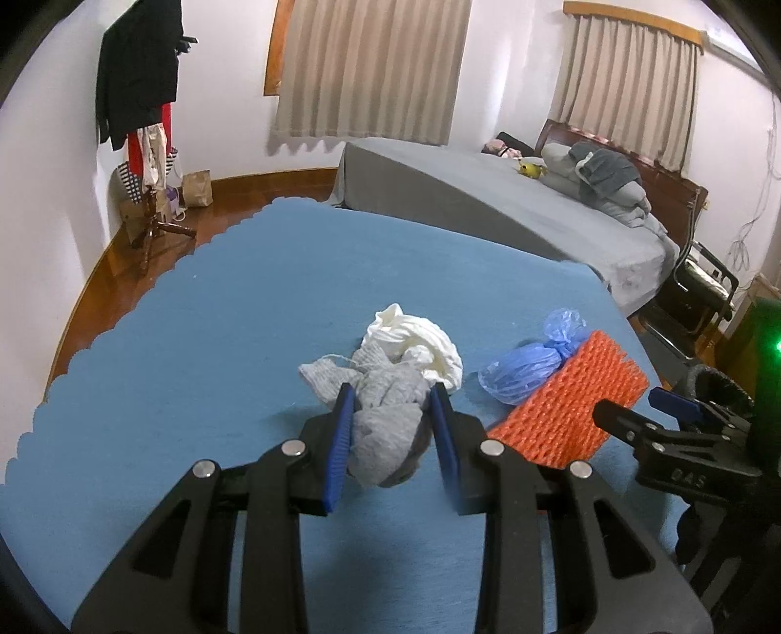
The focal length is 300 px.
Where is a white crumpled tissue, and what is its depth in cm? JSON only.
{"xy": [420, 342], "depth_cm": 18.8}
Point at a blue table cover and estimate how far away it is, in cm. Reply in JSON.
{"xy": [219, 342], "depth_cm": 21.9}
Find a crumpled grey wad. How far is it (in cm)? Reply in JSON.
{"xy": [385, 439], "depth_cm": 9.8}
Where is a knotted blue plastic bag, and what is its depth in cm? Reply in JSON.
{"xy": [527, 366], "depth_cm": 20.3}
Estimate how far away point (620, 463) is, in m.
0.17
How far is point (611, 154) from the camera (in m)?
1.20
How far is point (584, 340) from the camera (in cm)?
21.3
